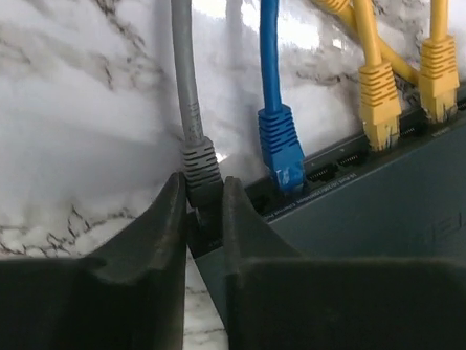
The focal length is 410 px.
Query: Do you know how wide the yellow plug at column 379, row 100 is?
Result: 0.015m
